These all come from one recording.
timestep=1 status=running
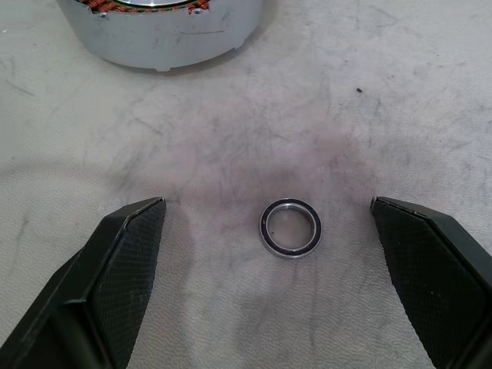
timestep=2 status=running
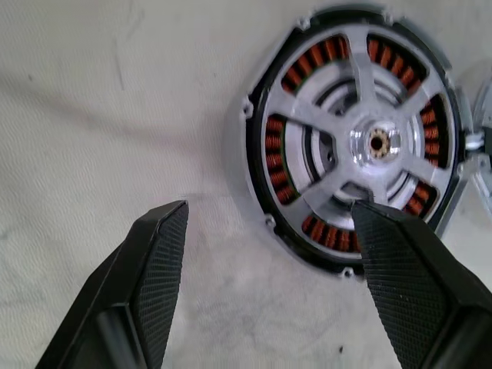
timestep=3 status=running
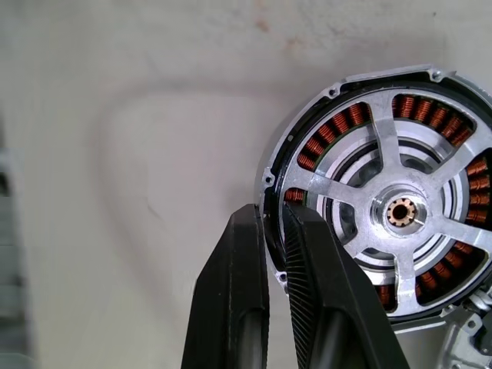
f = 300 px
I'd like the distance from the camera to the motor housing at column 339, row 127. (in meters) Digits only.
0.105
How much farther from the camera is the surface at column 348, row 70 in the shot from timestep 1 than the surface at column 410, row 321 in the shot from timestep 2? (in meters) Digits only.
0.066
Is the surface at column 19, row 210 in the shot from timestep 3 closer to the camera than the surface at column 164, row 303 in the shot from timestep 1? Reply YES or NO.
NO
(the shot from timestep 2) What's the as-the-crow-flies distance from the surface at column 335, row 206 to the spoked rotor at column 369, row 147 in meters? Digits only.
0.028
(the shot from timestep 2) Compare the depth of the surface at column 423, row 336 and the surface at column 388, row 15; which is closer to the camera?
surface at column 423, row 336
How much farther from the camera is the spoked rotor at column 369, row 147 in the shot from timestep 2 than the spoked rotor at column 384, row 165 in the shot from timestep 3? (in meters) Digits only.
0.023
